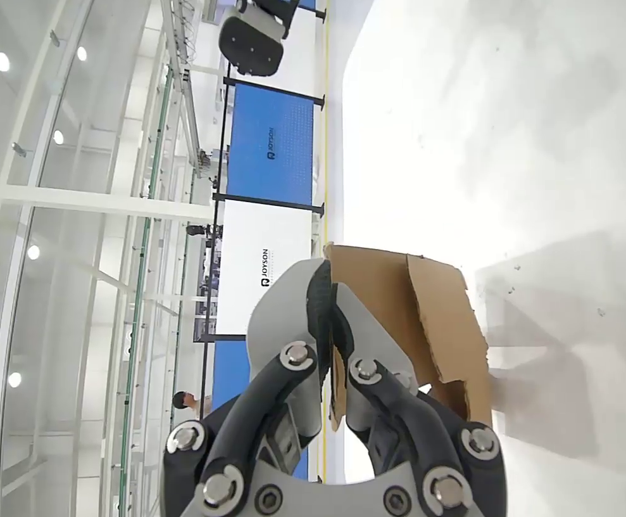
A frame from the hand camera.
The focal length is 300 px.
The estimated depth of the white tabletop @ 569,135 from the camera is 0.22 m.
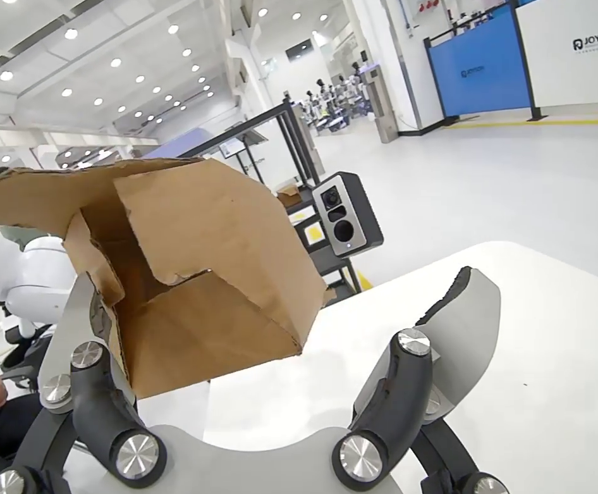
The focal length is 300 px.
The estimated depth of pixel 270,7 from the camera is 5.22 m.
